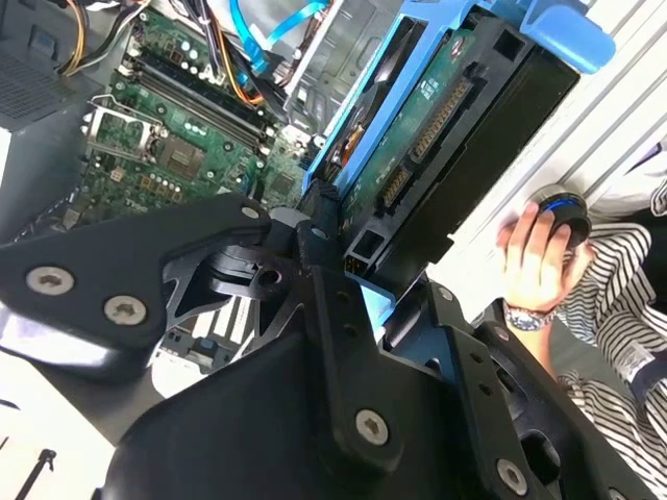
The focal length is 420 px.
The z-distance from the camera to the disk near (448, 156) is 4.2 inches.
Straight-line distance, the spot at (163, 266) to the disk near (448, 156): 2.9 inches.
From the viewpoint of this photo, the spot at (475, 95) is 3.9 inches away.
Looking through the camera, the spot at (174, 223) is about 3.6 inches away.
Ranking the spot at (16, 124) and the spot at (574, 234) by depth, the farther comes out as the spot at (574, 234).
From where the picture was taken, the spot at (636, 146) is about 18.3 inches away.
